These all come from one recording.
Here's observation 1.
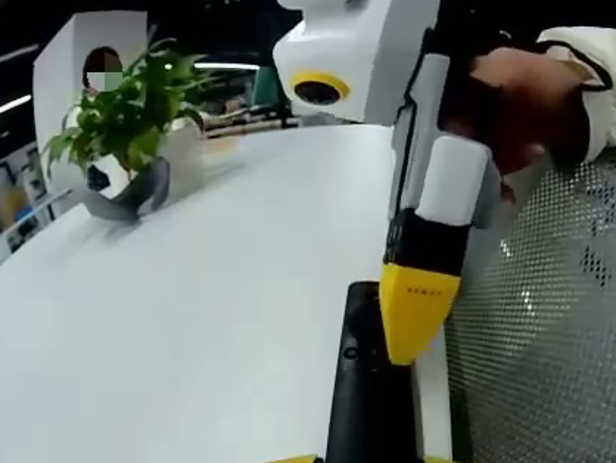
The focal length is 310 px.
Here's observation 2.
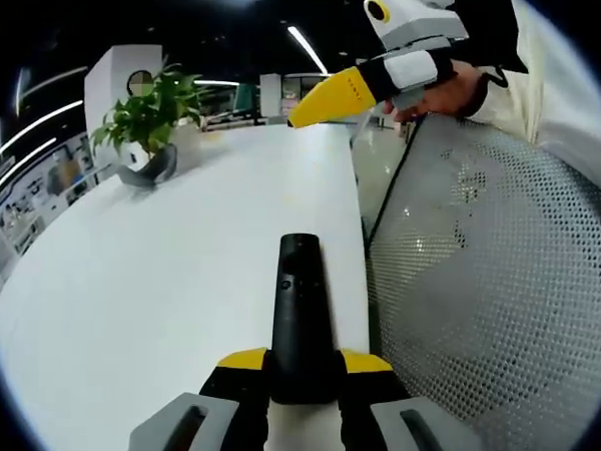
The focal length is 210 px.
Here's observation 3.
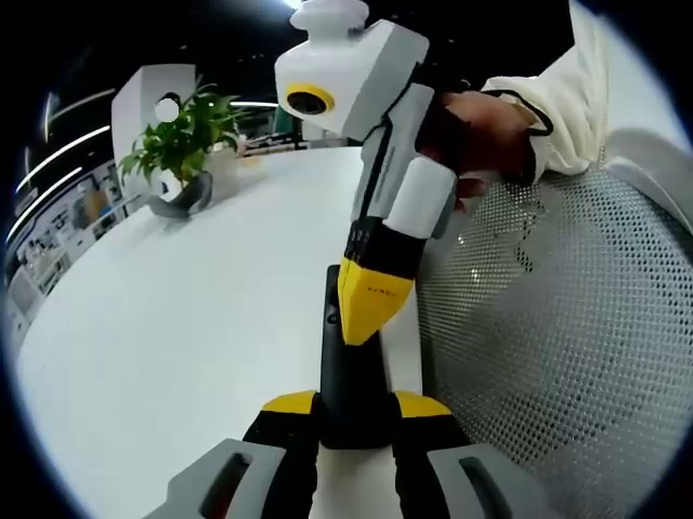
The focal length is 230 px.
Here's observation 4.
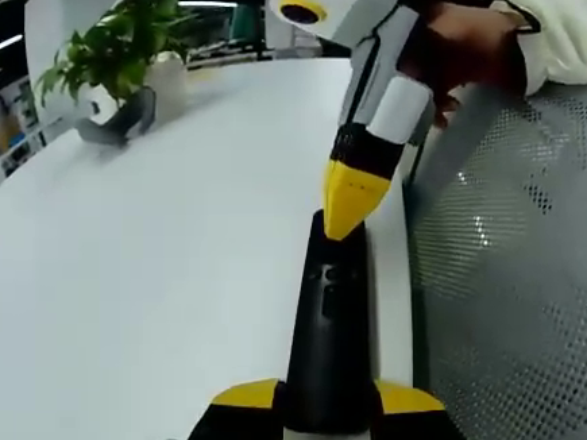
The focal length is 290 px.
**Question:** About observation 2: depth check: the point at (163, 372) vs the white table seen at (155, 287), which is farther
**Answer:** The white table seen at (155, 287)

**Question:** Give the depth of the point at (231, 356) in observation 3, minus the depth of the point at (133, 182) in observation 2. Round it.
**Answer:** -0.21 meters

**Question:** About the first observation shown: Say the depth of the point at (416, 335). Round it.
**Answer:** 0.12 meters

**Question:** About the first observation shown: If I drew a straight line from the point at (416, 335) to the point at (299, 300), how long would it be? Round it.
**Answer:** 0.11 meters

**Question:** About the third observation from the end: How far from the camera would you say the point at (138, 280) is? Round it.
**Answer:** 0.17 meters

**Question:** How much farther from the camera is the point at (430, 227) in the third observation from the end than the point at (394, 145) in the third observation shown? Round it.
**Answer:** 0.08 meters

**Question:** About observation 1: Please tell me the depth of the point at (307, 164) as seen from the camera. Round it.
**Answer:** 0.60 meters

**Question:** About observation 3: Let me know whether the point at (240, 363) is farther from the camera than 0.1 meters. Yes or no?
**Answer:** Yes

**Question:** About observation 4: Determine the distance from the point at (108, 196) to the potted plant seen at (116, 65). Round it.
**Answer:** 0.31 meters

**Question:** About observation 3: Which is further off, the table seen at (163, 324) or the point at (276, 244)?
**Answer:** The point at (276, 244)

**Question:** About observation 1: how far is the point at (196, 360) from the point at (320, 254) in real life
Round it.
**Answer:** 0.14 meters

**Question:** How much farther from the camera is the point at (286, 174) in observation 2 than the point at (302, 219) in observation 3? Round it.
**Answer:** 0.07 meters

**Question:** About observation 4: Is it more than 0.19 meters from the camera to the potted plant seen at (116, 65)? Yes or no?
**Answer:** Yes

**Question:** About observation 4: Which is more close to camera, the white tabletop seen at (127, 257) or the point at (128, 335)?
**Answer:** The point at (128, 335)

